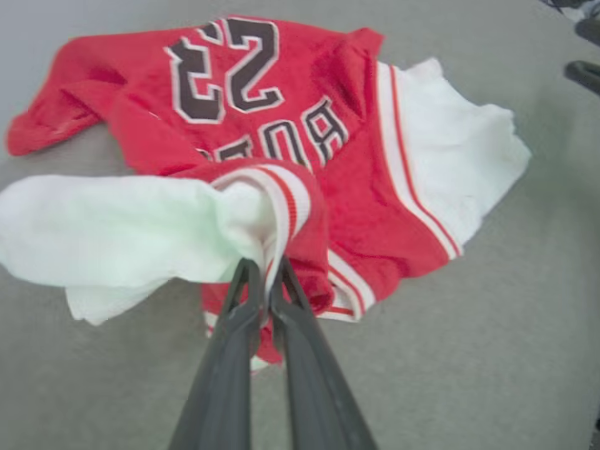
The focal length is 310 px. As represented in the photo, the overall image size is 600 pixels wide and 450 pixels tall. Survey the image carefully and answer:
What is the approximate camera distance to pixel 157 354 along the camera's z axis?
0.618 feet

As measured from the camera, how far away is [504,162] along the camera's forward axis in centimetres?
27.7

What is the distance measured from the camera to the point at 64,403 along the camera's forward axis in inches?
6.80

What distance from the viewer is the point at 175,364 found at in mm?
188

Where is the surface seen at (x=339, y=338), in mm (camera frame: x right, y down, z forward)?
(25, 75, 210)

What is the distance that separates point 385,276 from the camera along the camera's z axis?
0.732 ft

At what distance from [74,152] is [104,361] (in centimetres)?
16.6

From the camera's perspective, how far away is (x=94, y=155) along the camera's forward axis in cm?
23.3

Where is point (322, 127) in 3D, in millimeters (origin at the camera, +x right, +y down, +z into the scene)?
(17, -78, 248)

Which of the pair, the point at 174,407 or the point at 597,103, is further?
the point at 597,103

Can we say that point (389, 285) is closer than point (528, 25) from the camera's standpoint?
Yes

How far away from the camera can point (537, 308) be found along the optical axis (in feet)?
0.837

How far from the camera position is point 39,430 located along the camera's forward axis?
6.55 inches

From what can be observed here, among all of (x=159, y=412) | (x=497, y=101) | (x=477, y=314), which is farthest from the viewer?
(x=497, y=101)

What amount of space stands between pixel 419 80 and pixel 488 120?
0.067 meters

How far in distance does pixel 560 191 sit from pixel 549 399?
0.570 feet

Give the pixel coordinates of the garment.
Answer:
(305, 156)

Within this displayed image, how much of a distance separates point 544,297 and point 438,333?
0.102 metres
